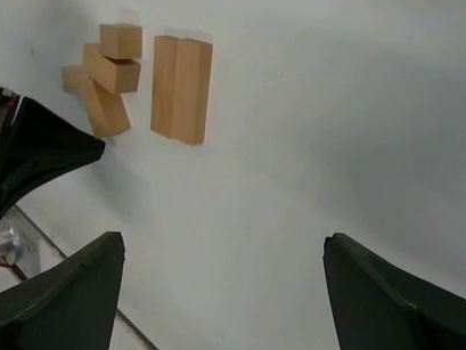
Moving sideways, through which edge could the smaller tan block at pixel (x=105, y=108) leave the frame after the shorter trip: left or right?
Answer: left
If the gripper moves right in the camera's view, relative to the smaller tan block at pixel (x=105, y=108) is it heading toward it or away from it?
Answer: away from it
